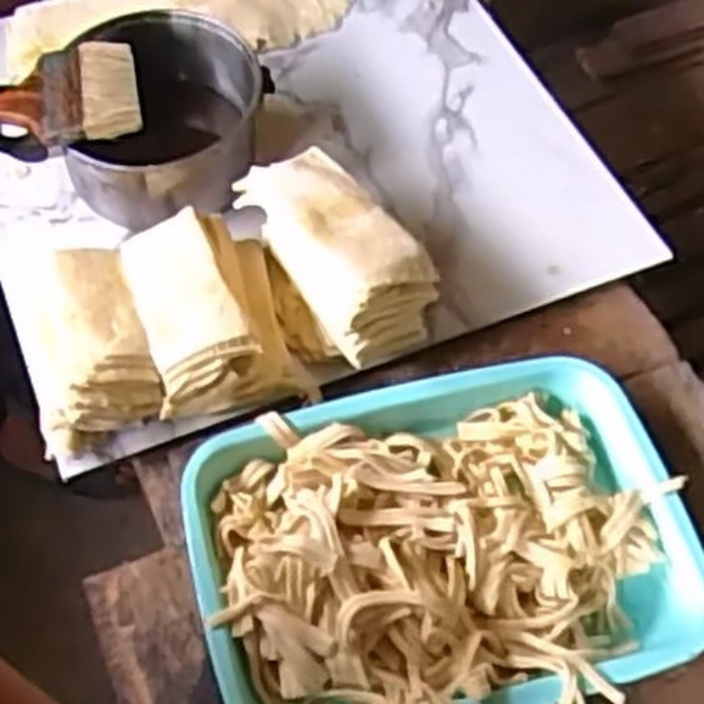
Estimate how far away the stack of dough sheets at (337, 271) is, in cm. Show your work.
Endpoints: (286, 159), (407, 350)
Physical size ~ 16.0 cm
Size in pixels = sqrt((407 - 286)**2 + (350 - 159)**2) = 226 px
Focal length ~ 1030 px
Depth = focal length * physical size / size in pixels = 1030 * 16.0 / 226 = 72.9 cm
